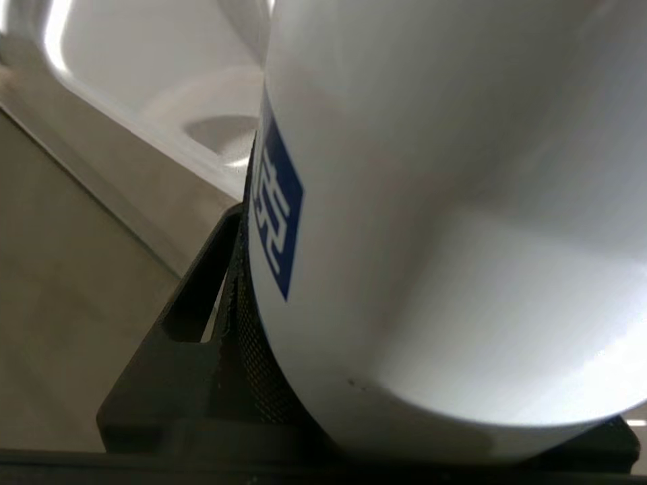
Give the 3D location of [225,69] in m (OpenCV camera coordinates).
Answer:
(-0.058, -0.102, 0.252)

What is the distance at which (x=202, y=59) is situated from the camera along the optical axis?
253 millimetres

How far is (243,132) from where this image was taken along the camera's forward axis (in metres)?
0.265

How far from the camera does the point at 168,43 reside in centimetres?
25.4

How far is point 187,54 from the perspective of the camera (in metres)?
0.254

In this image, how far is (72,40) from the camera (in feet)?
0.879

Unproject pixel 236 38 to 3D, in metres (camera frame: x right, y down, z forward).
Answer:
(-0.049, -0.116, 0.243)

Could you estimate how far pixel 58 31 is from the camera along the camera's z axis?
26.6cm

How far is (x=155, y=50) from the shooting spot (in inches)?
10.16

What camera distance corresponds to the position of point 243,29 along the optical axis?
240 millimetres

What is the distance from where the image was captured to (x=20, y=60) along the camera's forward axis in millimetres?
299
